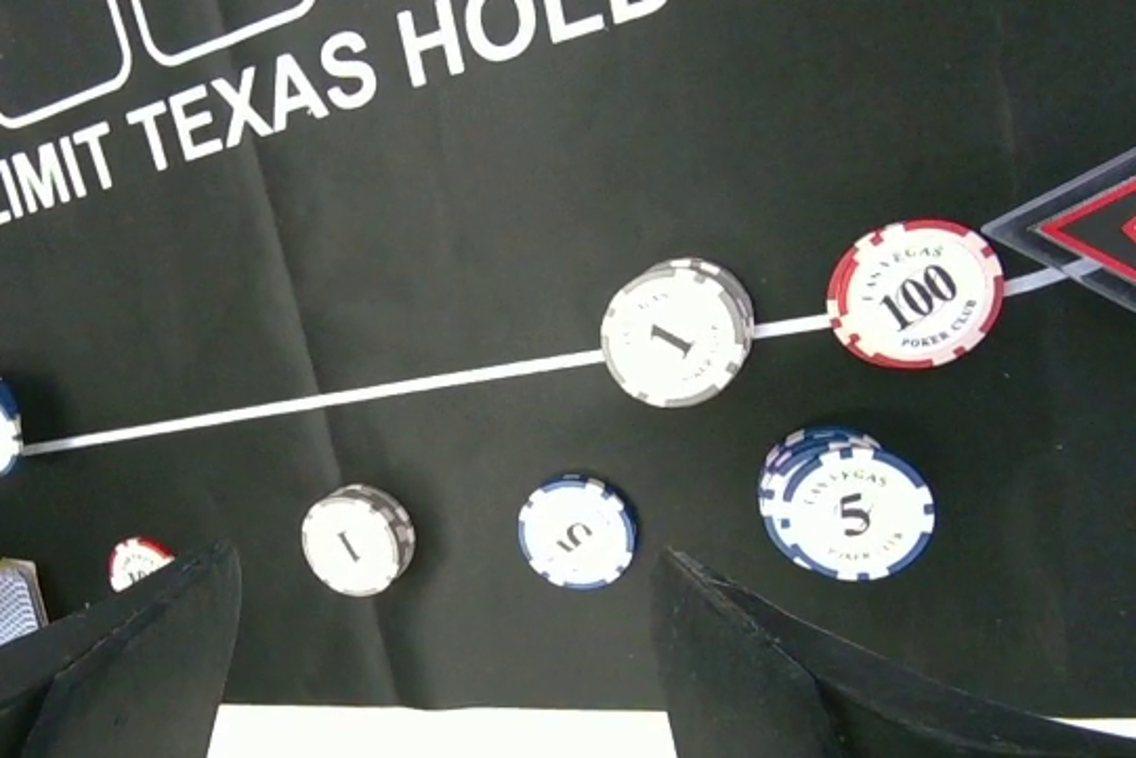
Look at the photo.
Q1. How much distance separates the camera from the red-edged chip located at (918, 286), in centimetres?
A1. 22.0 centimetres or so.

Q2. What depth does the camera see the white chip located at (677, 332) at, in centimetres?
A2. 23.3 centimetres.

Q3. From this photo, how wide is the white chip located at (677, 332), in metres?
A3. 0.041 metres wide.

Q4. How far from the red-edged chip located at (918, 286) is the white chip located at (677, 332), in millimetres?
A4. Close to 64 millimetres.

